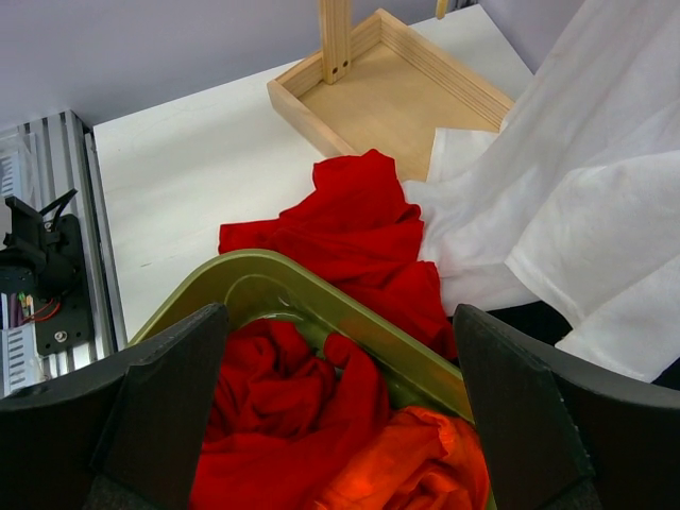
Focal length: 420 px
The difference in camera distance, the point at (67, 170) minus the point at (168, 482), is 55 cm.
Of the point at (87, 375) and the point at (631, 264), the shallower in depth is the point at (87, 375).
The point at (97, 143) appears at a camera distance of 66 cm.
Measured point to point, the point at (67, 170) and the point at (97, 143) are 6 cm apart.
The depth of the point at (411, 99) is 66 cm.
Looking through the camera, the point at (542, 358) is about 9 cm away.
